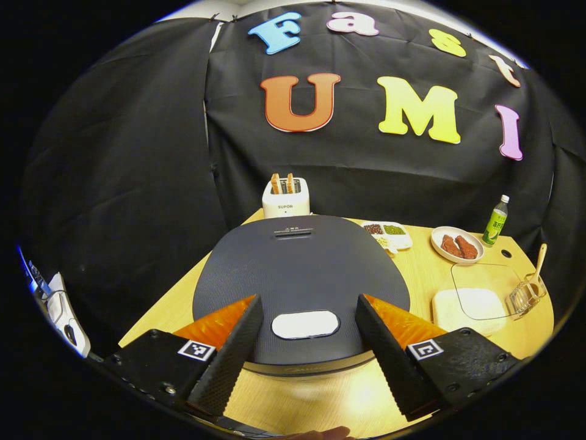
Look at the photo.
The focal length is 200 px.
In this image, which is closer: the white toaster @ <285, 198> or the pale oval button @ <304, 324>?
[A] the pale oval button
[B] the white toaster
Answer: A
In this image, which is closer: the rice cooker @ <301, 287> or the spot at pixel <348, 247>?
[A] the rice cooker @ <301, 287>
[B] the spot at pixel <348, 247>
Answer: A
In this image, which is closer: the spot at pixel <220, 277> or the spot at pixel <356, 355>?
[A] the spot at pixel <220, 277>
[B] the spot at pixel <356, 355>
Answer: B
In this image, which is closer: the spot at pixel <367, 79> or the spot at pixel <428, 308>?
[A] the spot at pixel <428, 308>
[B] the spot at pixel <367, 79>
Answer: A
